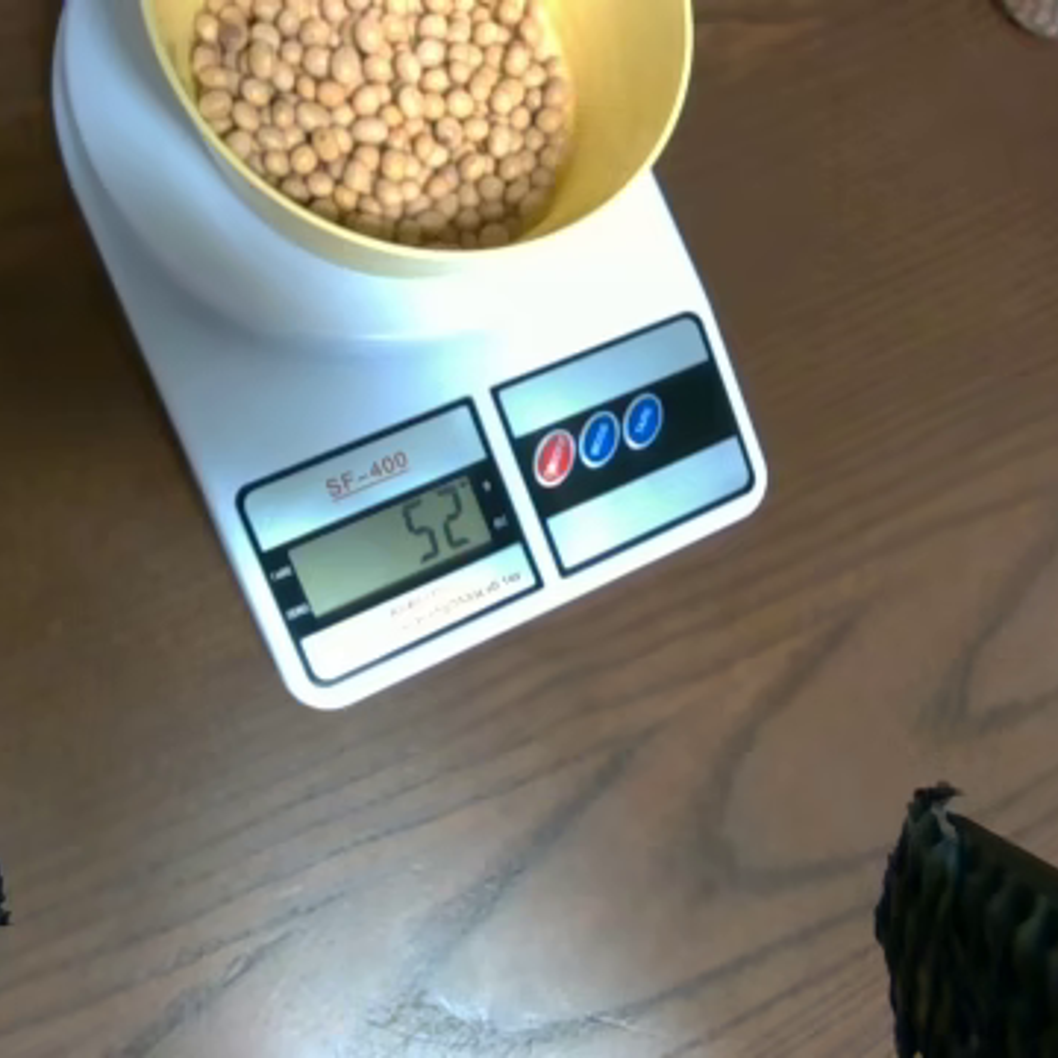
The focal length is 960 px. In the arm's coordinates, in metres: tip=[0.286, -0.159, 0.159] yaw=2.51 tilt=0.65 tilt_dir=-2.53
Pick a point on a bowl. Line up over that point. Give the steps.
Bowl: pixel (609, 160)
Spot straight below the gripper: (293, 746)
Gap right in the image ≈ 0.063 m
Gap up in the image ≈ 0.140 m
Image right, in the arm's axes = (cos(yaw), sin(yaw)) = (cos(2.51), sin(2.51)) = (-0.807, 0.590)
Image up, in the arm's axes = (-sin(yaw), cos(yaw)) = (-0.590, -0.807)
Move = gap right × image right + gap up × image up = 0.063 × (-0.807, 0.590) + 0.140 × (-0.590, -0.807) = (-0.133, -0.076) m
Target = tip + move = (0.286, -0.159) + (-0.133, -0.076) = (0.153, -0.235) m
Length of the move = √((-0.133)² + (-0.076)²) = 0.153 m
Lined up to begin with (within 0.02 m)? 0.153 ≥ 0.02, so no
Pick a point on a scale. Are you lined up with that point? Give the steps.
Scale: pixel (468, 439)
Spot straight below the gripper: (293, 746)
Gap right in the image ≈ 0.041 m
Gap up in the image ≈ 0.082 m
Image right, in the arm's axes = (cos(yaw), sin(yaw)) = (cos(2.51), sin(2.51)) = (-0.807, 0.590)
Image up, in the arm's axes = (-sin(yaw), cos(yaw)) = (-0.590, -0.807)
Move = gap right × image right + gap up × image up = 0.041 × (-0.807, 0.590) + 0.082 × (-0.590, -0.807) = (-0.081, -0.042) m
Target = tip + move = (0.286, -0.159) + (-0.081, -0.042) = (0.205, -0.201) m
Length of the move = √((-0.081)² + (-0.042)²) = 0.091 m
Lined up (within 0.02 m)? 0.091 ≥ 0.02, so no
